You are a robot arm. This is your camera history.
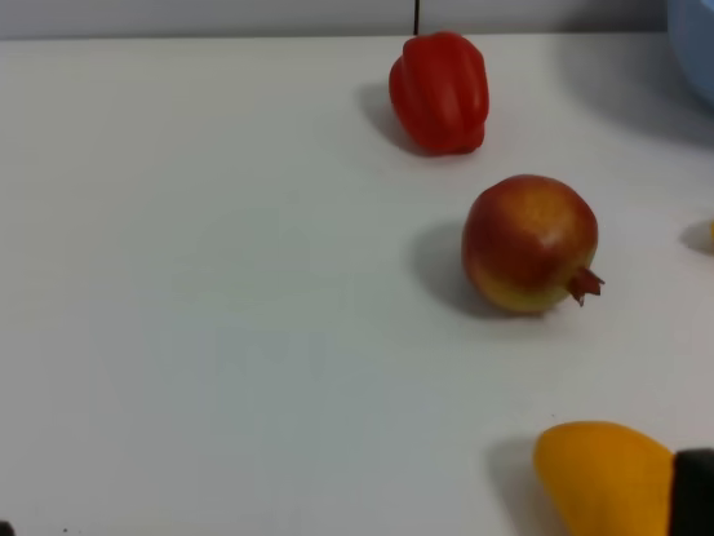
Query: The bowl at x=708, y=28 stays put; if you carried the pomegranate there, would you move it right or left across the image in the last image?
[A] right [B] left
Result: A
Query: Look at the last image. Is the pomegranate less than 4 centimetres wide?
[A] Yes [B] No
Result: B
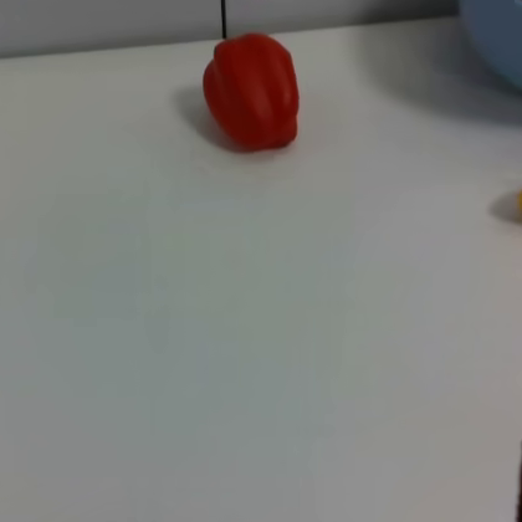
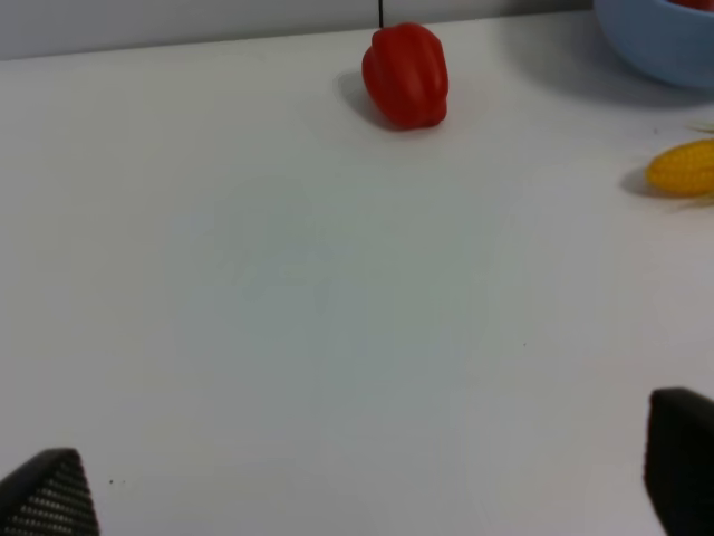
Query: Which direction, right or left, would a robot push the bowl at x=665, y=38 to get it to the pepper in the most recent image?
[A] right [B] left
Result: B
